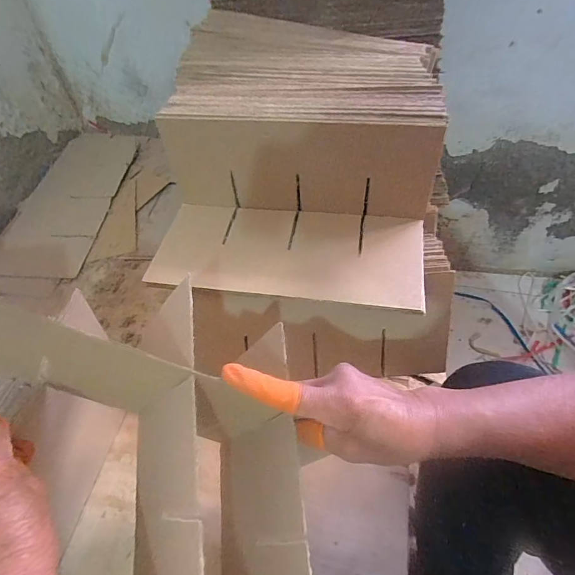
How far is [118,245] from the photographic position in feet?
2.16

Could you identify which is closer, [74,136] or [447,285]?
[447,285]

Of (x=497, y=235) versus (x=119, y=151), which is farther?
(x=497, y=235)

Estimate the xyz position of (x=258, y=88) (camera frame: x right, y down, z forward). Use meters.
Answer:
(-0.035, -0.239, 0.454)

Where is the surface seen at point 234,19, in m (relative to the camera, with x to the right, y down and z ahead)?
(-0.071, -0.363, 0.511)

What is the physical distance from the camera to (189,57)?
511mm

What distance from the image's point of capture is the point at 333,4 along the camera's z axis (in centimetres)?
51.4

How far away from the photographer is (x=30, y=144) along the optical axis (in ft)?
2.43

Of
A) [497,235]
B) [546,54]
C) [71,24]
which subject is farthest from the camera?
[497,235]

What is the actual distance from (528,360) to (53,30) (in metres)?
1.18

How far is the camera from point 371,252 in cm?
44.0

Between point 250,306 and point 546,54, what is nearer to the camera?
point 250,306

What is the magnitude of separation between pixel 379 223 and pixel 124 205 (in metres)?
0.48

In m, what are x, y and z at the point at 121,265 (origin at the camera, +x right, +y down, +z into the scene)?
(-0.276, -0.037, 0.635)

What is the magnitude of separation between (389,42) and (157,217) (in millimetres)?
471

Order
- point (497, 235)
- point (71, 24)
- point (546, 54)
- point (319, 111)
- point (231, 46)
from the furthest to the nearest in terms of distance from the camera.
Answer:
point (497, 235) > point (71, 24) > point (546, 54) > point (231, 46) > point (319, 111)

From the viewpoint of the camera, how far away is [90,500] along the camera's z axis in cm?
41.5

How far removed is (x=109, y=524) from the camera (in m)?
0.40

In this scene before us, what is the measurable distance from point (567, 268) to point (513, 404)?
0.88m

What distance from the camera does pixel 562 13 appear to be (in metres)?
0.59

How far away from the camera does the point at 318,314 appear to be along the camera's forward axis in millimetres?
447

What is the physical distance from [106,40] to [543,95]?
0.83 meters

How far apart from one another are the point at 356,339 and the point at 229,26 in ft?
1.48
